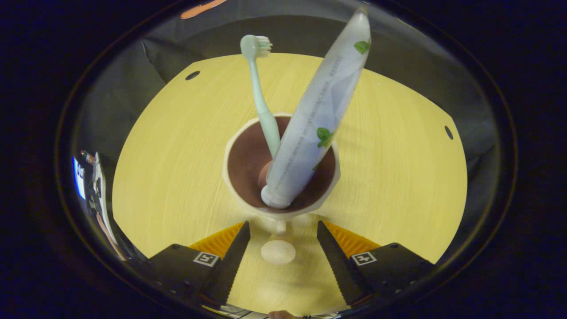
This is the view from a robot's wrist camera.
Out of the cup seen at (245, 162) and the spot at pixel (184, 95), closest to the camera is the cup seen at (245, 162).
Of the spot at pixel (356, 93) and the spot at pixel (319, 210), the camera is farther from the spot at pixel (356, 93).
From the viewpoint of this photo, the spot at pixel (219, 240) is 95 mm away.
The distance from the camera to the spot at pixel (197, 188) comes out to 173 mm.
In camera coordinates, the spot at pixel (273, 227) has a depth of 155 mm.
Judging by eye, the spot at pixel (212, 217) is 158 mm from the camera.
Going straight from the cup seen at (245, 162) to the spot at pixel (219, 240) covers 82 mm.
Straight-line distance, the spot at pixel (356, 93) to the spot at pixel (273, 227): 306 mm.
